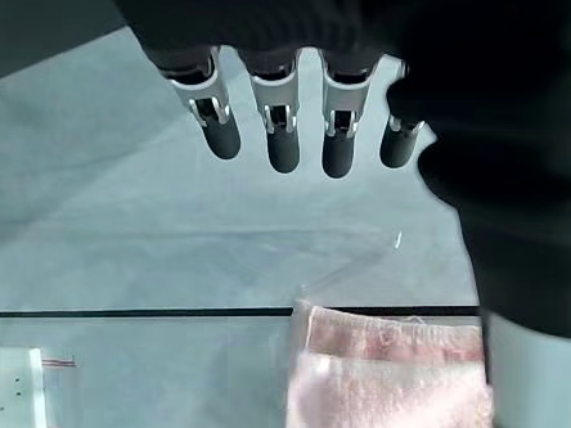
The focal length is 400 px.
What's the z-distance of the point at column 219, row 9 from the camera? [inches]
Somewhere near 3 in.

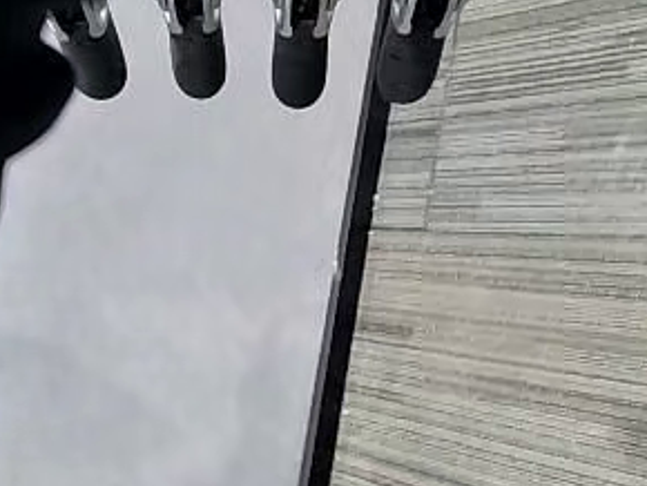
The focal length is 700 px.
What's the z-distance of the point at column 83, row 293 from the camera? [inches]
Somewhere near 20 in.

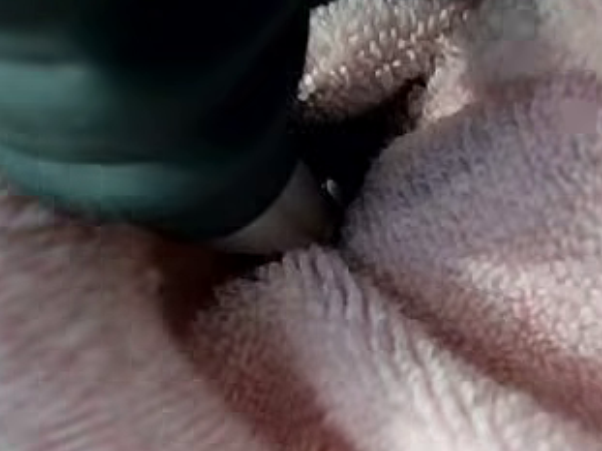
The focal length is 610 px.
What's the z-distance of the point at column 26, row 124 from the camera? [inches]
Somewhere near 3 in.

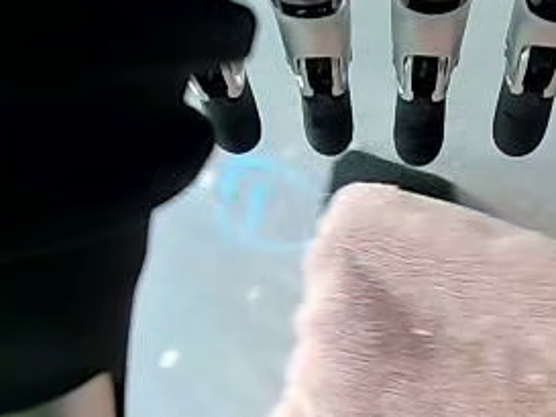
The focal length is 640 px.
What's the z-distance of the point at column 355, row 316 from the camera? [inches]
Somewhere near 12 in.

